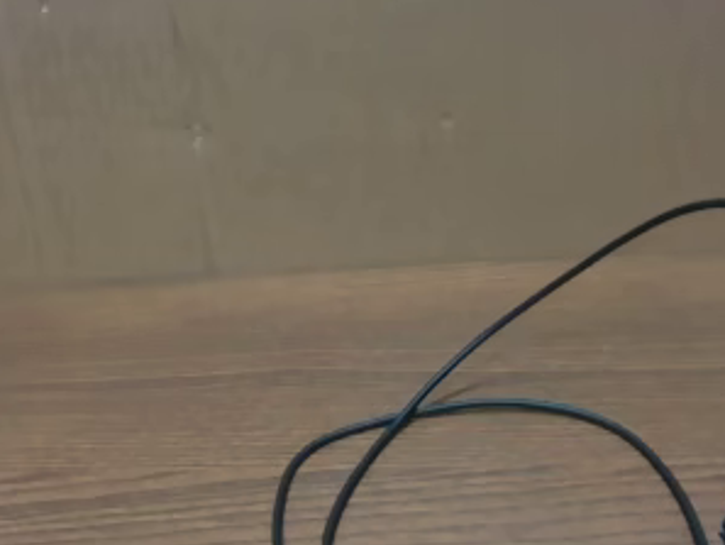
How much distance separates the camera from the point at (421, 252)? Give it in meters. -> 0.638 m.
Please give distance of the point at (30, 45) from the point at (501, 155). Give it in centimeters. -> 36.7 cm.
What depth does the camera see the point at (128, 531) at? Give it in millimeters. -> 378 mm.
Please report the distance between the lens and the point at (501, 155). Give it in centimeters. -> 60.3 cm.
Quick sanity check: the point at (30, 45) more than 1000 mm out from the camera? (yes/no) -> No.
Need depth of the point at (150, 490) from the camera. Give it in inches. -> 16.0 in.
